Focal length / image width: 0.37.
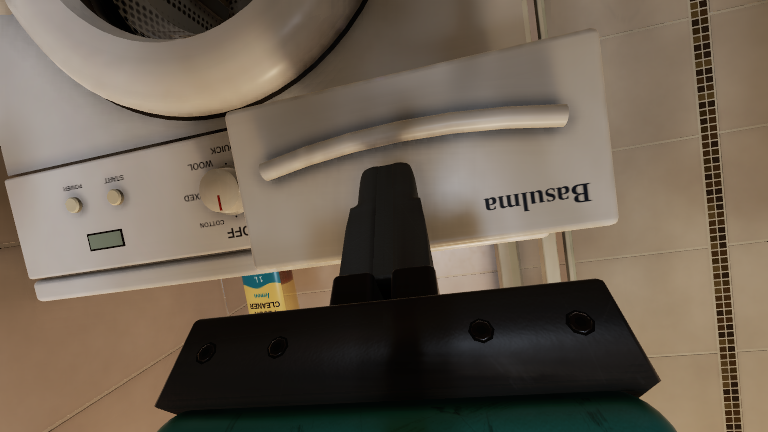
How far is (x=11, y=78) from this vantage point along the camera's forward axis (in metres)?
0.351

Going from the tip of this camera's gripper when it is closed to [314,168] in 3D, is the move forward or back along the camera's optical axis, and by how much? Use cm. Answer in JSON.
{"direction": "forward", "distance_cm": 3.3}

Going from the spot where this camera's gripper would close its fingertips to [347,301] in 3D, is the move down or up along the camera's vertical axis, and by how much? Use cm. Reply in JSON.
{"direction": "down", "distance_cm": 2.9}

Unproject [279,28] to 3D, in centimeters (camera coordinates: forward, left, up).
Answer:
(26.4, 9.1, 16.3)

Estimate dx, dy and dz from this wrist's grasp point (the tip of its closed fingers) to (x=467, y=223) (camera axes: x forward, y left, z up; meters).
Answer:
(0.023, -0.038, -0.011)

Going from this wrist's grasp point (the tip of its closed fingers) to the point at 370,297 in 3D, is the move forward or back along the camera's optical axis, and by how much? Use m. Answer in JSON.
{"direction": "back", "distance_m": 0.055}

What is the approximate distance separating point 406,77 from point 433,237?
0.269ft

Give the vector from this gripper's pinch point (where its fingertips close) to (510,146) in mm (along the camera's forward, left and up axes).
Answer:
(16, -57, 27)

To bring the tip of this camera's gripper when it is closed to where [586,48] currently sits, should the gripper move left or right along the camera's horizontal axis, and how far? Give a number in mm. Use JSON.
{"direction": "right", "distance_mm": 88}

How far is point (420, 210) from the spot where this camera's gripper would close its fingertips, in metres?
0.037

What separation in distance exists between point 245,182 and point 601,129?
183 millimetres

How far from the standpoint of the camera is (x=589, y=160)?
14.3 centimetres

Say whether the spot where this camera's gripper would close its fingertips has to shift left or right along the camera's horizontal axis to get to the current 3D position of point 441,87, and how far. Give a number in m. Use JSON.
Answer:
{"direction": "right", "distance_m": 0.024}

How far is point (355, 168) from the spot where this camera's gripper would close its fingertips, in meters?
0.040

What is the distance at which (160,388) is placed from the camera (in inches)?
22.15

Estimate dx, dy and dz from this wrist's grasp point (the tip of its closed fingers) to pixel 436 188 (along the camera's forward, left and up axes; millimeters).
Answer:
(24, -22, 7)

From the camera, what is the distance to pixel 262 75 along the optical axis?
10.99 inches

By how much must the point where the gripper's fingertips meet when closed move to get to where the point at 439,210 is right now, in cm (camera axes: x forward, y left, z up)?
(2.5, -2.4, -0.4)

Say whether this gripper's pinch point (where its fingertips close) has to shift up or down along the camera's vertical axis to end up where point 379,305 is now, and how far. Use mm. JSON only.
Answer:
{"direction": "down", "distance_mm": 27}
